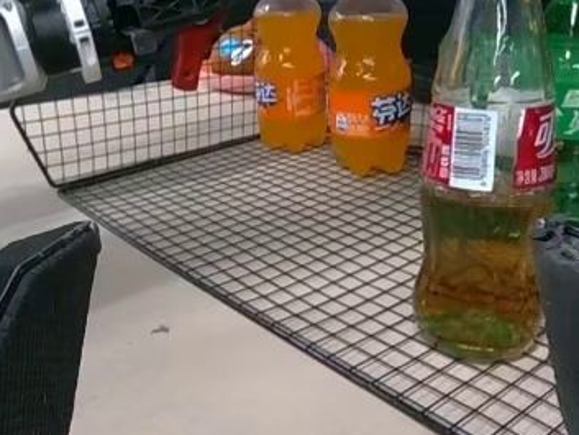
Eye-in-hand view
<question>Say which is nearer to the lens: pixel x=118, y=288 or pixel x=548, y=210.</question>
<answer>Pixel x=548, y=210</answer>
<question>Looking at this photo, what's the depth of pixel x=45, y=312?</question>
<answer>3.0 inches</answer>
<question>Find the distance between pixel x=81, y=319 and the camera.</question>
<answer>3.6 inches</answer>
